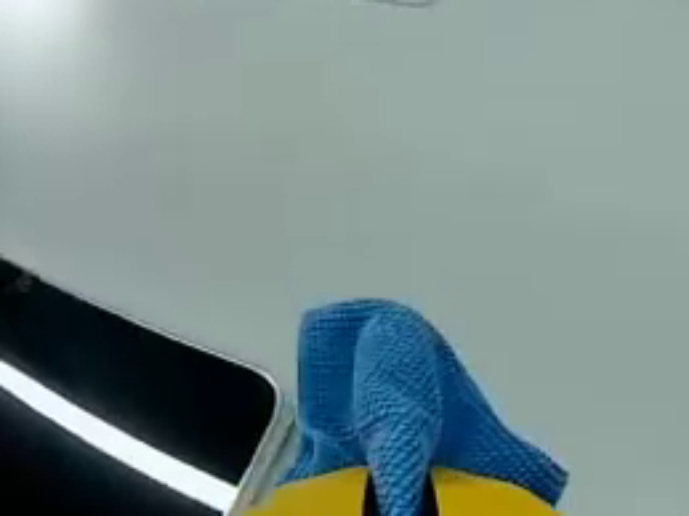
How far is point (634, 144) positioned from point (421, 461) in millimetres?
257

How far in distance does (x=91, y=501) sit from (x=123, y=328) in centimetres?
7.6

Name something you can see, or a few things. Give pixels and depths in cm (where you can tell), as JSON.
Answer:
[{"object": "mirror", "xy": [33, 466]}, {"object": "blue cleaning cloth", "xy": [397, 421], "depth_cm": 11.2}]

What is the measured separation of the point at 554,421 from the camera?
0.185m

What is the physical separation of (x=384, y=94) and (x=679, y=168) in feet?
0.595

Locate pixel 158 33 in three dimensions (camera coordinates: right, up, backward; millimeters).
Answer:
(-160, 188, -431)

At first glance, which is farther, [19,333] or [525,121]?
[525,121]

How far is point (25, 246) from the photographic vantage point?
0.267m

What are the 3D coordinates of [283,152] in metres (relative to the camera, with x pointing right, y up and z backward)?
(-0.033, 0.057, -0.300)

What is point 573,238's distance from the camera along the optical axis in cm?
24.2

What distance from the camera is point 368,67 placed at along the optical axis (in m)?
0.358

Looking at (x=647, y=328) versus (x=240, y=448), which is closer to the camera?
(x=240, y=448)

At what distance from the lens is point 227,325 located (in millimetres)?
226

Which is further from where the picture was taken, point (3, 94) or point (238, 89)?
point (3, 94)

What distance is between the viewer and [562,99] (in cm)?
31.9

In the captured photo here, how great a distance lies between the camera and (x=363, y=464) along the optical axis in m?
0.112

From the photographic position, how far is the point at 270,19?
0.425m
